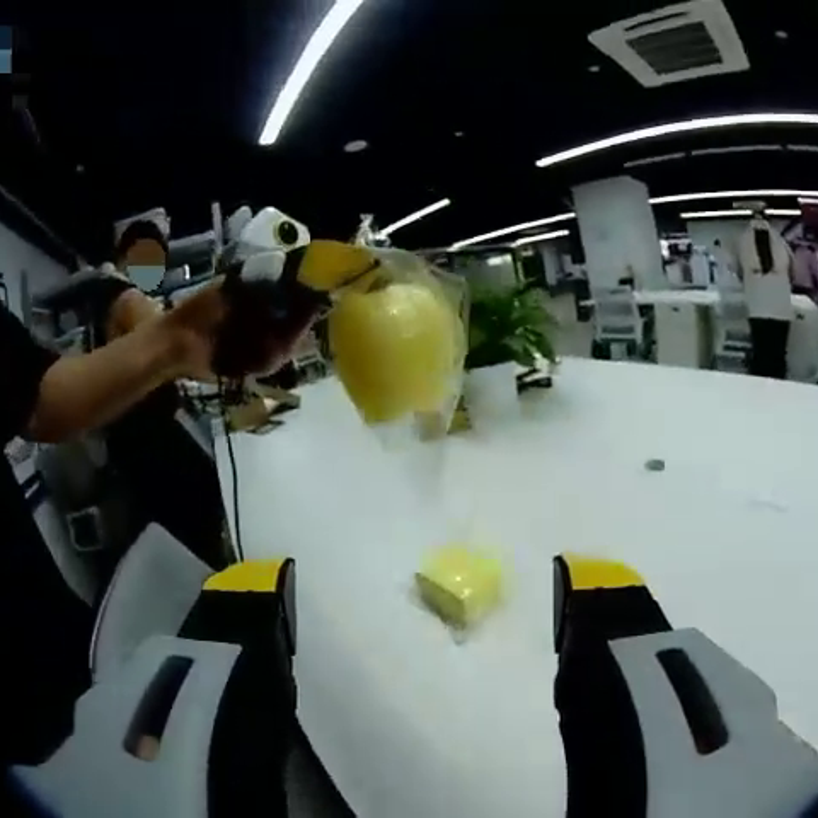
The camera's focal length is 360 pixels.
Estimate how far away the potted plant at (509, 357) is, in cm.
84.7
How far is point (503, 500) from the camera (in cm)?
53.1
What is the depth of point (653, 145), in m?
3.078
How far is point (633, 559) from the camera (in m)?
0.337
